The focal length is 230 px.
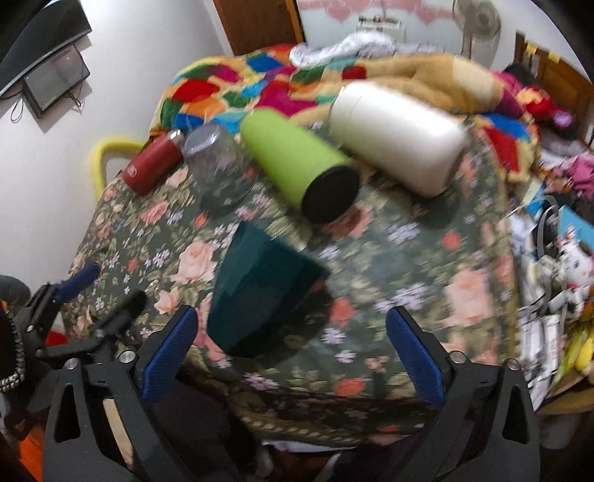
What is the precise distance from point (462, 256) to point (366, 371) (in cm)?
13.6

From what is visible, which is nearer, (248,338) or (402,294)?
(248,338)

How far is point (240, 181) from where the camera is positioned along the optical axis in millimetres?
258

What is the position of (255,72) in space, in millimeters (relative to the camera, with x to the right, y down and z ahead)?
(-139, -709, 741)

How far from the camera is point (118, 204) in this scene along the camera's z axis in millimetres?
438

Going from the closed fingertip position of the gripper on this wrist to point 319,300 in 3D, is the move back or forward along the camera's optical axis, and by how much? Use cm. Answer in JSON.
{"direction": "forward", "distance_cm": 5.9}

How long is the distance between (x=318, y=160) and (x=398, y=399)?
0.671ft

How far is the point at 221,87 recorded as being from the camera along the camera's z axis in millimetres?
640

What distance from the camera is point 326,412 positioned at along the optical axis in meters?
0.24

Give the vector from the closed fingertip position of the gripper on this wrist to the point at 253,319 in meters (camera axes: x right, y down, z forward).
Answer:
(-0.024, 0.011, 0.013)

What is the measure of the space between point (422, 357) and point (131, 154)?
1708mm

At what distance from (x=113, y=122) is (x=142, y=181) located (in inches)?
51.05

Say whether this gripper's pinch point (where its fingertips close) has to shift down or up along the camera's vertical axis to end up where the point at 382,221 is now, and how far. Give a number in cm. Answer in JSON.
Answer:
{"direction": "up", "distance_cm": 5.9}

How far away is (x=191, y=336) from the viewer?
0.10 meters

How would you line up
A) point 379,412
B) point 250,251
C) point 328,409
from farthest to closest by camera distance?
point 328,409
point 379,412
point 250,251

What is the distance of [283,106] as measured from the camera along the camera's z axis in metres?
0.51

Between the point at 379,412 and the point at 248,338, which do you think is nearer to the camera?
the point at 248,338

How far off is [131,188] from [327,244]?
325 mm

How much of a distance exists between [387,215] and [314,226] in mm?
73

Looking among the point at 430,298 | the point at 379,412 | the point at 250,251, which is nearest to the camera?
the point at 250,251

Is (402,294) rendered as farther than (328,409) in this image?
No

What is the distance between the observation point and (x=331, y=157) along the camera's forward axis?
17.7 cm

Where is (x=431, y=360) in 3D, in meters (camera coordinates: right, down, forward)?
(0.055, 0.045, 0.069)

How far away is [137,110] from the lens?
1147mm

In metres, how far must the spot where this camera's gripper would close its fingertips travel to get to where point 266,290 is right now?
0.02

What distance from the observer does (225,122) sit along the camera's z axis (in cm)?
54.2

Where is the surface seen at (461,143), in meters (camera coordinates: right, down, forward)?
(0.148, -0.088, 0.142)
